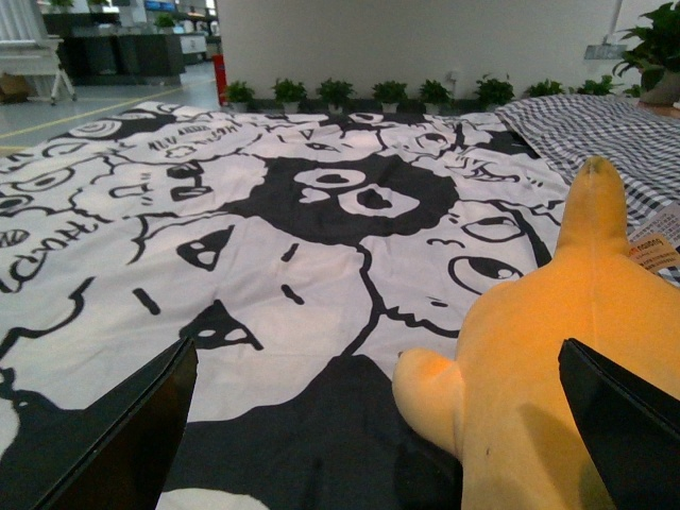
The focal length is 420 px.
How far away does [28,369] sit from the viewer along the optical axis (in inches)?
12.94

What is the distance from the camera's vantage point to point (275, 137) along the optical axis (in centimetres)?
98.4

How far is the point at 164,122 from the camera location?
1151 millimetres

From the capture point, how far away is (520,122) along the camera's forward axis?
1.048 metres

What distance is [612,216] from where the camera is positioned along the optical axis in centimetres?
21.7

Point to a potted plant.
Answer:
[653,48]

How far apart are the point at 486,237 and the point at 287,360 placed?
30.5 cm

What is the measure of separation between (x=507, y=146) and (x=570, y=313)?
82.4 centimetres

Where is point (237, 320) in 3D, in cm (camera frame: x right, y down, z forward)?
(-9.2, 5.5, 38.1)

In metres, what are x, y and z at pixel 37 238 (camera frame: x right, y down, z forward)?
(-0.392, -0.028, 0.543)

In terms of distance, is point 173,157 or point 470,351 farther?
point 173,157

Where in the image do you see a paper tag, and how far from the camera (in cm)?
[653, 242], 21.7 cm

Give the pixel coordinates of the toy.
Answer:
(551,383)

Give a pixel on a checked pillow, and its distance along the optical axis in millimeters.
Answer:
(606,134), 874 millimeters

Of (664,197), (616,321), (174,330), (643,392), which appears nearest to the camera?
(643,392)

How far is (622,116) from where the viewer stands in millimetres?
1014

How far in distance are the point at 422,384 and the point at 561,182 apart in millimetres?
602

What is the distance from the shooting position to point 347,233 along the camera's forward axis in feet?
1.740

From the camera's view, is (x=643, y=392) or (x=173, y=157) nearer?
(x=643, y=392)

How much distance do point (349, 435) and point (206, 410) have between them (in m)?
0.101

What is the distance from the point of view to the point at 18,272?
46.5cm
